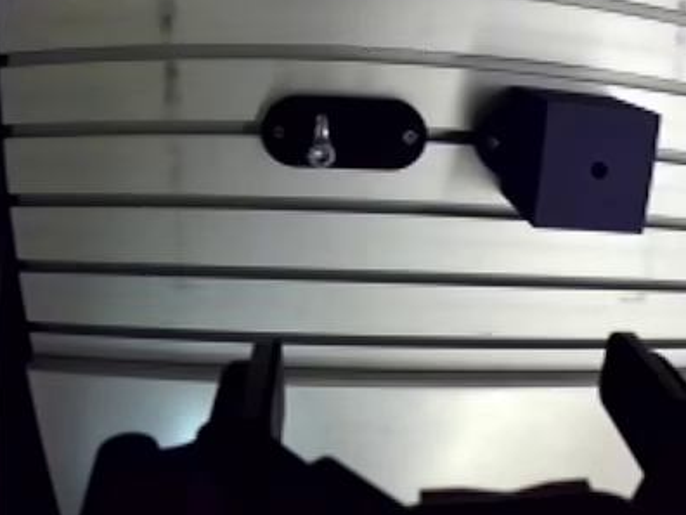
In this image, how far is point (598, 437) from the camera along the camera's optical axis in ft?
1.654

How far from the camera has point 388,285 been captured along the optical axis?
0.462 metres

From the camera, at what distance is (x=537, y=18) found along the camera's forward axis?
15.73 inches

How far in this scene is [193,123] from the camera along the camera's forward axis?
42.3cm

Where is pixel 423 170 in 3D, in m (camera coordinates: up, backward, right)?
(0.057, -0.434, 0.053)

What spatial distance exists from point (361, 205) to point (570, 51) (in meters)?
0.177

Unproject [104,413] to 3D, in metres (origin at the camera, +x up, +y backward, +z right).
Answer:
(-0.119, -0.477, -0.182)

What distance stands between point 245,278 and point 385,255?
9.8cm

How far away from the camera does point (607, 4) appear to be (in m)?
0.403

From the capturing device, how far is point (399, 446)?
497 millimetres

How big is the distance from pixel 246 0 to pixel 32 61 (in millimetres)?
154

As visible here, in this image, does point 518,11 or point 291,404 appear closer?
point 518,11

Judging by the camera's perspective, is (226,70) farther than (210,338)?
No

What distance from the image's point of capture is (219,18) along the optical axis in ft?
1.294

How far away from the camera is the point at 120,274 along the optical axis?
453 mm

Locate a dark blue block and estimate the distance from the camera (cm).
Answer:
(572, 162), 36.2 cm

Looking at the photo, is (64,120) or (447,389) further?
(447,389)

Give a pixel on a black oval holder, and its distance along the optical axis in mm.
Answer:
(343, 132), 408 mm

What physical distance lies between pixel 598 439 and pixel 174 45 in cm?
44.0
